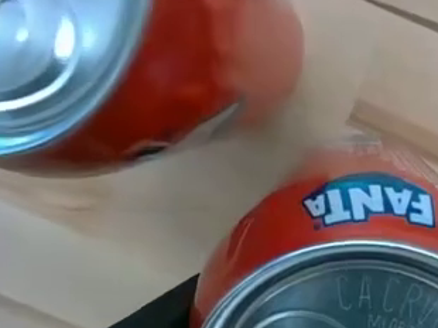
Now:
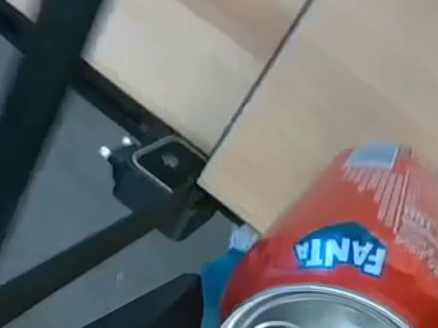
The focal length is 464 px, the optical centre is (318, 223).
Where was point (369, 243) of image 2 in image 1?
moved
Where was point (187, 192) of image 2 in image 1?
out of view
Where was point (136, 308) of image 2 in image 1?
on the gripper
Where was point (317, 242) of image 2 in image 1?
moved
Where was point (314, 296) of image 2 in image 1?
moved
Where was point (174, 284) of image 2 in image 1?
on the gripper
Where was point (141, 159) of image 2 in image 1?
out of view
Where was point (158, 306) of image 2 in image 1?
on the gripper
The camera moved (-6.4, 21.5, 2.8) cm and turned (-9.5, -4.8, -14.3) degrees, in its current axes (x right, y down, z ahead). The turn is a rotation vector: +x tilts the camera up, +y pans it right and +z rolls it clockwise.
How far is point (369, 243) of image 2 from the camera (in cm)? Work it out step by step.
Same point in image 1: it moved, so can't triangulate
Estimated depth ≈ 11.5 cm
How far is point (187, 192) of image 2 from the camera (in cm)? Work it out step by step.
Same point in image 1: out of view, so can't triangulate
Estimated depth ≈ 23.0 cm
